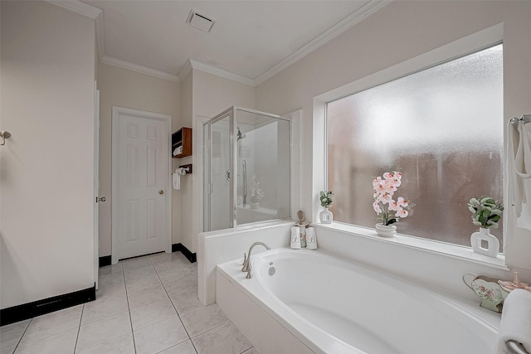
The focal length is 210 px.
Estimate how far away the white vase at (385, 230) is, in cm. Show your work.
Endpoints: (375, 229), (396, 231)
Real size: about 17.8 cm
Apparent size = sqrt((396 - 375)^2 + (231 - 229)^2) = 21 px
Depth = focal length * real size / apparent size = 210 * 17.8 / 21 = 178.0 cm
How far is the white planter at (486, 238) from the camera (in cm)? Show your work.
Endpoints: (485, 228), (485, 255)
Real size: about 17.6 cm
Apparent size = 255 - 228 = 27 px
Depth = focal length * real size / apparent size = 210 * 17.6 / 27 = 136.9 cm
